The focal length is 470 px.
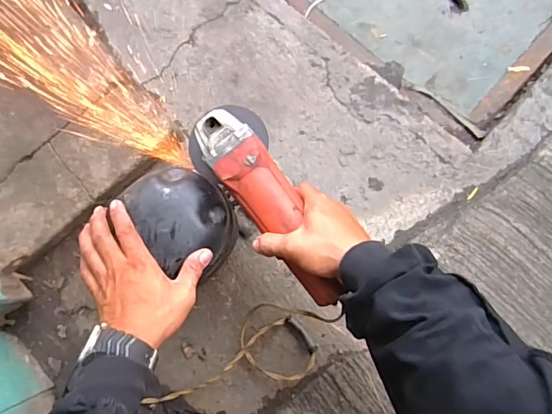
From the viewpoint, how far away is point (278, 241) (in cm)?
48.6

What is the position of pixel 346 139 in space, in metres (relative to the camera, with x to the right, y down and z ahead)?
(0.130, -0.126, 0.869)

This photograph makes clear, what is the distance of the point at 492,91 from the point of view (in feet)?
3.068

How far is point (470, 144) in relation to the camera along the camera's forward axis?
35.55 inches

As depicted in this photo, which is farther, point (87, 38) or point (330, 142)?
point (330, 142)

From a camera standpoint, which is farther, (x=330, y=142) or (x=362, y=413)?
(x=330, y=142)

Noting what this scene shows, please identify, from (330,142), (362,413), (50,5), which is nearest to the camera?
(362,413)

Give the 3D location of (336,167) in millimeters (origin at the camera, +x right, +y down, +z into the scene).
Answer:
(111, -73, 862)

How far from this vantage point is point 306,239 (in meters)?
0.472

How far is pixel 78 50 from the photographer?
68.0 cm

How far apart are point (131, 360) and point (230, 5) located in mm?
742

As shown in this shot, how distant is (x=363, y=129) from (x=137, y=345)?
58.5 centimetres

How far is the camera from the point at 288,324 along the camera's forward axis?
68.1cm

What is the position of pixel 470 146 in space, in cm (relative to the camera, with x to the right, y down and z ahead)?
(36.5, -11.4, 88.3)

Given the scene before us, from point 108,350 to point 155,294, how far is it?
0.234ft

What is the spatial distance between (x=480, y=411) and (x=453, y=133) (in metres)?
0.681

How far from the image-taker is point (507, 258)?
76.6 cm

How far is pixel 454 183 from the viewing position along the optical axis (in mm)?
849

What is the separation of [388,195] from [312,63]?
0.293m

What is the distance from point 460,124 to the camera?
36.25 inches

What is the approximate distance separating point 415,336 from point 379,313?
0.033 m

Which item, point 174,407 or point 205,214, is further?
point 174,407

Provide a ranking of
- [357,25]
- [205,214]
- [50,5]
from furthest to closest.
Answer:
[357,25] > [50,5] > [205,214]
